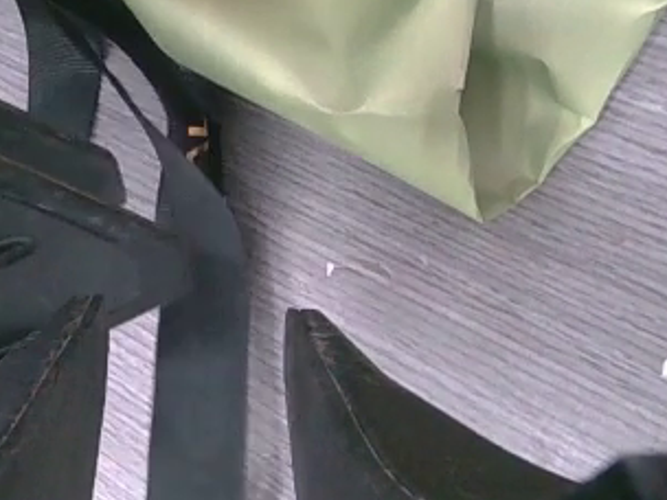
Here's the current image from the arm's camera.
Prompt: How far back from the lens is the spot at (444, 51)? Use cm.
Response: 16.1 cm, roughly.

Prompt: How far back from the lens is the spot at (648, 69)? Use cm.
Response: 18.6 cm, roughly.

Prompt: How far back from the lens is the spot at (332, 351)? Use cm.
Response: 11.9 cm, roughly.

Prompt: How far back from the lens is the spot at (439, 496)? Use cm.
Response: 7.0 cm, roughly.

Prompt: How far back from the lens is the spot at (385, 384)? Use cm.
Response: 10.7 cm, roughly.

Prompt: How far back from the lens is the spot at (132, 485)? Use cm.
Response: 25.9 cm, roughly.

